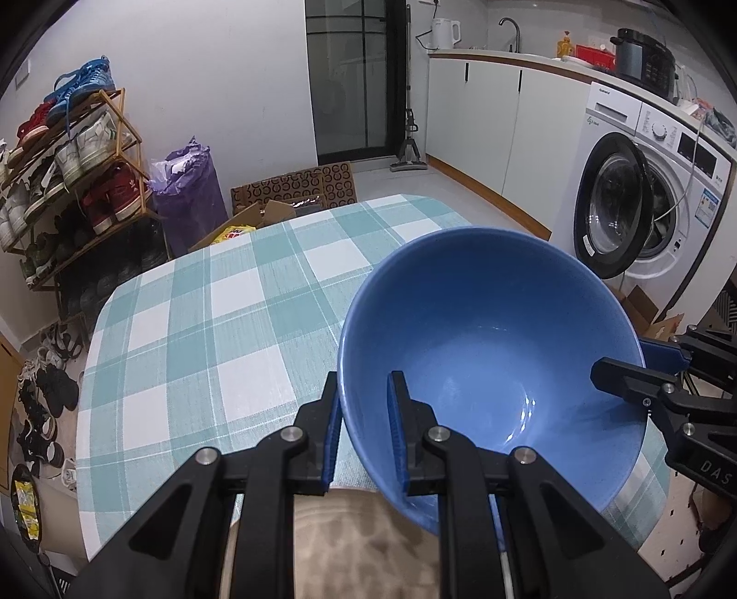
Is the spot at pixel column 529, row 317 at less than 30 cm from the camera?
yes
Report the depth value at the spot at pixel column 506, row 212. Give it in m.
The spot at pixel column 506, row 212 sits about 1.359 m away.
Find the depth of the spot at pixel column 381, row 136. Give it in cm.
I'd estimate 168.1 cm.
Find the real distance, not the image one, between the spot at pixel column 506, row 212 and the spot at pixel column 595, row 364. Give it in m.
Estimated: 1.508 m.
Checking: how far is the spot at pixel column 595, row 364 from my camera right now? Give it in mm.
The camera is 111 mm from the spot at pixel column 595, row 364.
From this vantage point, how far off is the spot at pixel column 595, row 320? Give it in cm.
I'd say 13.5 cm.
